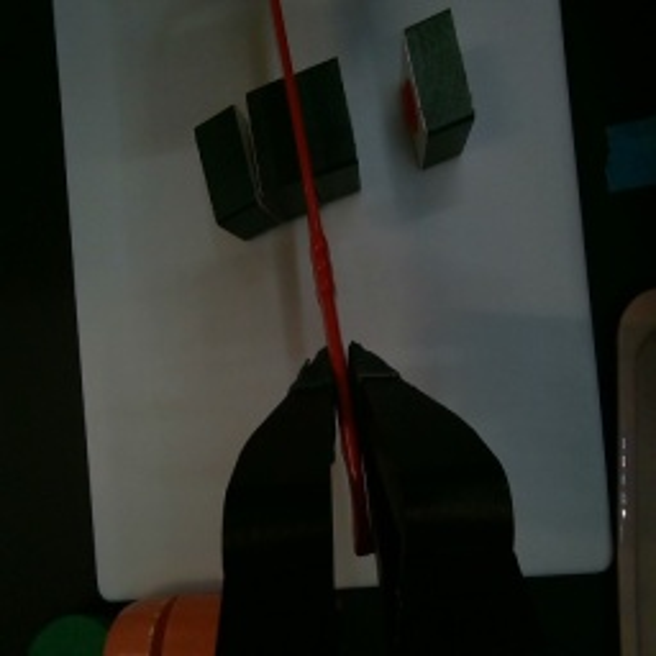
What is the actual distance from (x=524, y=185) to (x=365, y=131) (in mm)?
85

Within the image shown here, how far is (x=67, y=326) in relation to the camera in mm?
237

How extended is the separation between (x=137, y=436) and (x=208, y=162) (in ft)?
0.415

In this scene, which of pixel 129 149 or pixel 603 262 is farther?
pixel 129 149

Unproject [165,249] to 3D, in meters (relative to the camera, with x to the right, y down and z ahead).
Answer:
(-0.095, -0.034, 0.229)

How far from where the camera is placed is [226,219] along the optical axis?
0.184 m

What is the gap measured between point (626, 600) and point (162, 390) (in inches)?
9.78

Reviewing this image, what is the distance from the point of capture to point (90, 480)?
0.765 feet

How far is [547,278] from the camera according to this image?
20.1cm

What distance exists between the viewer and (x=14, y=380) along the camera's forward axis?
0.793 ft

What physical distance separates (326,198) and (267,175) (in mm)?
36

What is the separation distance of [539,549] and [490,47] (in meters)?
0.194

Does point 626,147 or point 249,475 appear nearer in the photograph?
point 249,475

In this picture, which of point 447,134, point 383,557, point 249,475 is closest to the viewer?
point 249,475

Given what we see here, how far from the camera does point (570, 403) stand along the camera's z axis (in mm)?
198

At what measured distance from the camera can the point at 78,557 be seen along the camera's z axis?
0.234 meters

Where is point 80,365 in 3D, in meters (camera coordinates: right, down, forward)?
(-0.148, 0.016, 0.236)

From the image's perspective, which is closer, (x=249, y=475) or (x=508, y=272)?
(x=249, y=475)

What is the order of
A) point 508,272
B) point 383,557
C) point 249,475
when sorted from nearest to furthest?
point 249,475
point 383,557
point 508,272

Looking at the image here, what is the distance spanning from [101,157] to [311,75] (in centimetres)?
14.1

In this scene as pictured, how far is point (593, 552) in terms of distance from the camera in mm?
194

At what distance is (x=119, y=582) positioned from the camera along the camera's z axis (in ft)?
0.753

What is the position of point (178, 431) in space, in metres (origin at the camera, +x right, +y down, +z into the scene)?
(-0.087, 0.044, 0.226)
